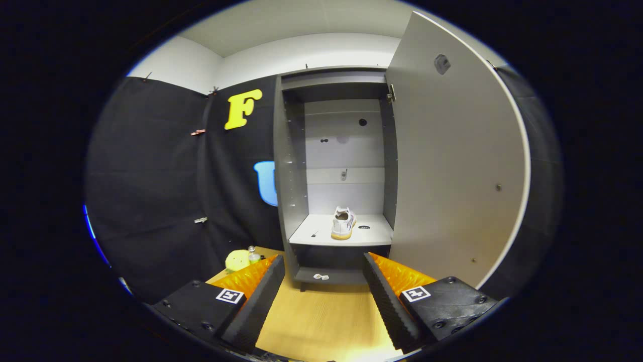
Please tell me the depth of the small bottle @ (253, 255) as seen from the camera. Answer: 615mm
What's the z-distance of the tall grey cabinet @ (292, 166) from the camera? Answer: 553mm
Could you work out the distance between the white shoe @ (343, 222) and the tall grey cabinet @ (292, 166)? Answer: 275mm
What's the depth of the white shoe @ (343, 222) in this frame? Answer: 500mm
